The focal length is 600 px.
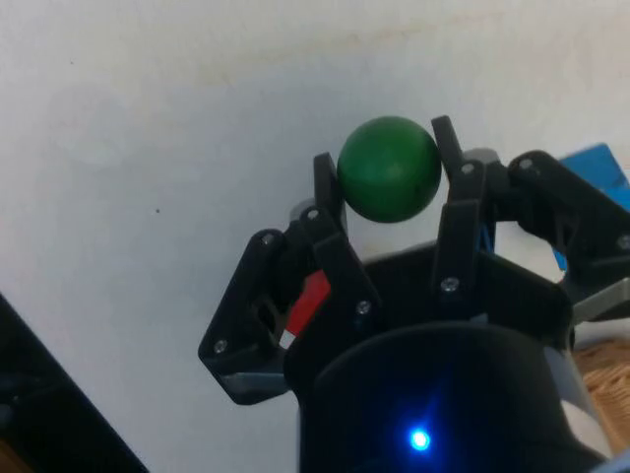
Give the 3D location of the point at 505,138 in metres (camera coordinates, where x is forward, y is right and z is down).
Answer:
(0.371, 0.116, -0.067)

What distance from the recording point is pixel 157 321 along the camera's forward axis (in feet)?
1.657

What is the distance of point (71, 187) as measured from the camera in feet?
1.407

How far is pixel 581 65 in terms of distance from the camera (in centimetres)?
34.0

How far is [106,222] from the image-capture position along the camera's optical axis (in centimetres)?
44.5

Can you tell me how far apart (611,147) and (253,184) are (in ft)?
0.749

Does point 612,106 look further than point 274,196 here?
No

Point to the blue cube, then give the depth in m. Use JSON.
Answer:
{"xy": [600, 168], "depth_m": 0.349}

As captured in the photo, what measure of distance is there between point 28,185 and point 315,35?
23.6cm

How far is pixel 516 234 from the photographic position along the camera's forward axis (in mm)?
414

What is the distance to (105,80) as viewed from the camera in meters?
0.376

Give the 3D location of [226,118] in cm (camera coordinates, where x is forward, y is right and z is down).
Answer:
(38.3, -5.8, -8.2)

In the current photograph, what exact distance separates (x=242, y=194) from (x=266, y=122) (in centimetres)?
5.9

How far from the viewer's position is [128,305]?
0.497 meters

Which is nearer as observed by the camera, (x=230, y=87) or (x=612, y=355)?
(x=230, y=87)

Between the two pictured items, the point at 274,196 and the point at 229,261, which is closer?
the point at 274,196

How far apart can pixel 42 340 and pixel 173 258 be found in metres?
0.169

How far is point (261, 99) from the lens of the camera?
0.372 meters
